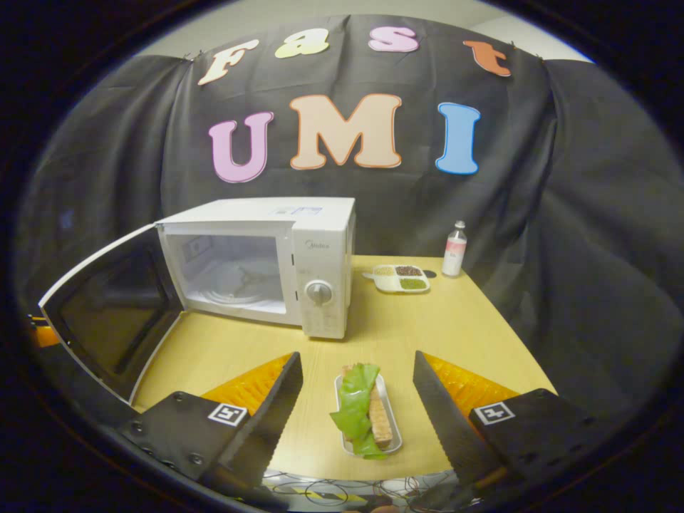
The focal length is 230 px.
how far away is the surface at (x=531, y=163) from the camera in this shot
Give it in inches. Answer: 22.6 inches
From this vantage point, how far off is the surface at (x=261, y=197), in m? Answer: 0.794 meters
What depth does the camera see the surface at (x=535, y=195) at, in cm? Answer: 62.4 centimeters
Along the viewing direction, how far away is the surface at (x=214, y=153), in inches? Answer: 27.2 inches
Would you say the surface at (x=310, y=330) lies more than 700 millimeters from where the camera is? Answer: no
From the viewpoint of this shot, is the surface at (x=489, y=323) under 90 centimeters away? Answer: yes
